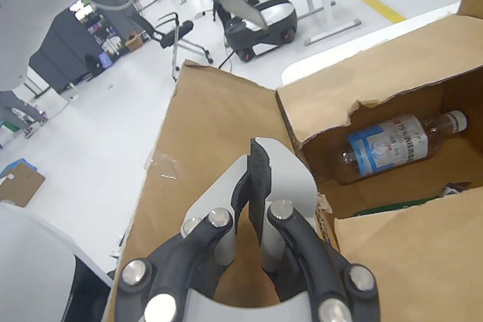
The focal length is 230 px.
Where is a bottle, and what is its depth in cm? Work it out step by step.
Pixel: (388, 144)
Edges: (333, 163), (466, 119)
Apparent size = sqrt((466 - 333)^2 + (163 - 119)^2) = 140 px
Physical size: about 18.1 cm
Distance = focal length * physical size / apparent size = 230 * 18.1 / 140 = 29.7 cm
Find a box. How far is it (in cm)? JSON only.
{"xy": [471, 273], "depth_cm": 12.6}
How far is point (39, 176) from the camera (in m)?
2.229
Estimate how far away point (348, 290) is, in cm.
6.5
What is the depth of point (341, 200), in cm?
33.4
